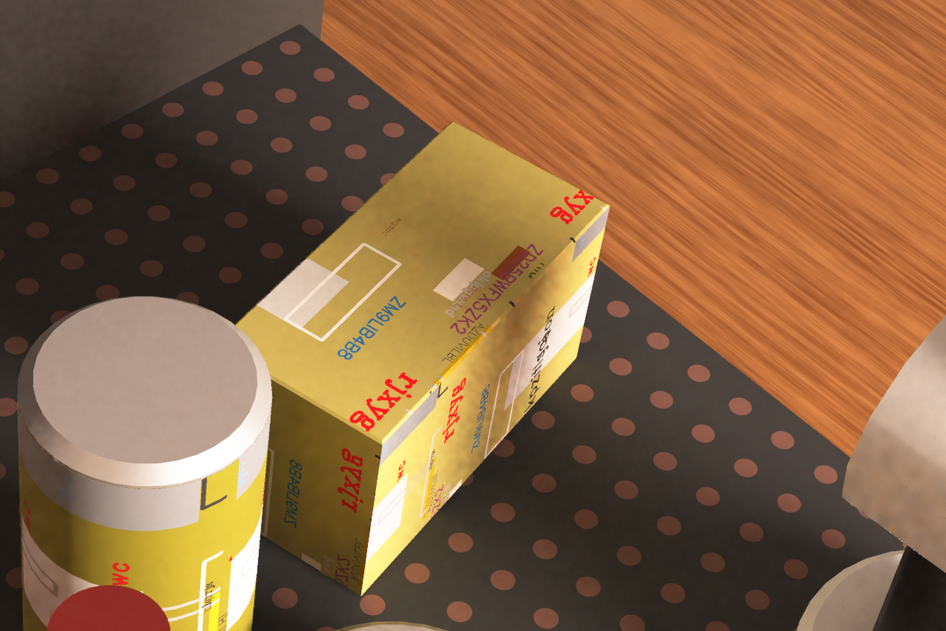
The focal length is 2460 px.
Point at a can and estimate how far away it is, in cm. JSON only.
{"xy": [143, 461], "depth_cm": 62.0}
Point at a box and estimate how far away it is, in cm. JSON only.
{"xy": [417, 346], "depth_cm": 72.3}
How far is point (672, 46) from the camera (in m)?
2.072
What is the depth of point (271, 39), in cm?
92.1
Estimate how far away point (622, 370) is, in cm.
82.7
